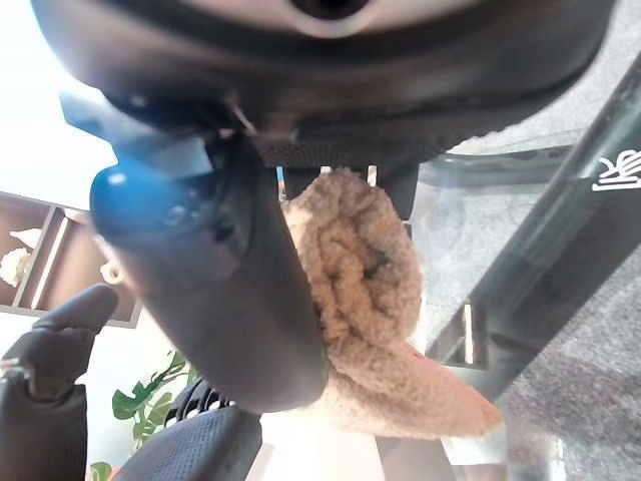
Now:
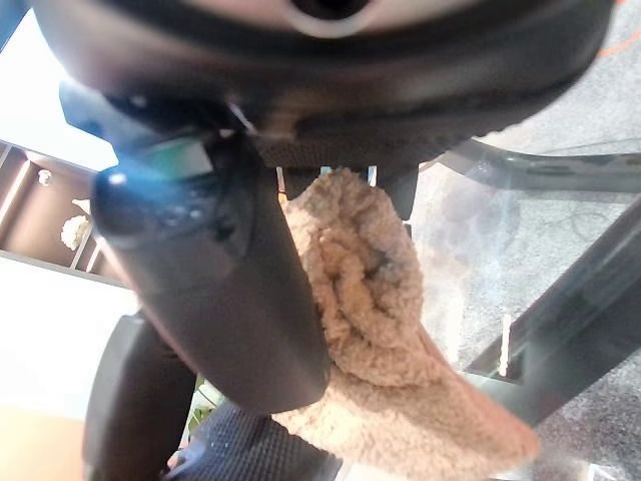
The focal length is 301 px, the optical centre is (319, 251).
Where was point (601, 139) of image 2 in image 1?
[527, 136]
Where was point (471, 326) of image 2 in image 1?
[432, 319]
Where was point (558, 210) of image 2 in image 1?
[496, 204]
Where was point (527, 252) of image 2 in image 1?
[473, 244]
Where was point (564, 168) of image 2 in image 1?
[497, 165]
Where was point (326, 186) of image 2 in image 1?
moved
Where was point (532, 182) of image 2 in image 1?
[471, 180]
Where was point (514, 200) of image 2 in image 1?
[457, 198]
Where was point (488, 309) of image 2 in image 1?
[445, 301]
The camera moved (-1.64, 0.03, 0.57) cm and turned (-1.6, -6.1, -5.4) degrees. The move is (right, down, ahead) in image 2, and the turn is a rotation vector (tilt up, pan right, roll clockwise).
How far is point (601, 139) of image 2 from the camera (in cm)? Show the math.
In image 1: (527, 136)
Lens distortion: small
With the camera's turn undone = (527, 136) rotated by (1.6, 6.1, 5.4) degrees = (593, 139)
Parallax in x = 593 - 601 = -8 px, too small to triangulate
Depth ≈ 59.1 cm
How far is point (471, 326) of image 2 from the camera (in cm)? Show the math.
In image 1: (432, 319)
Lens distortion: small
With the camera's turn undone = (432, 319) rotated by (1.6, 6.1, 5.4) degrees = (462, 325)
Parallax in x = 462 - 471 = -9 px, too small to triangulate
Depth ≈ 69.2 cm
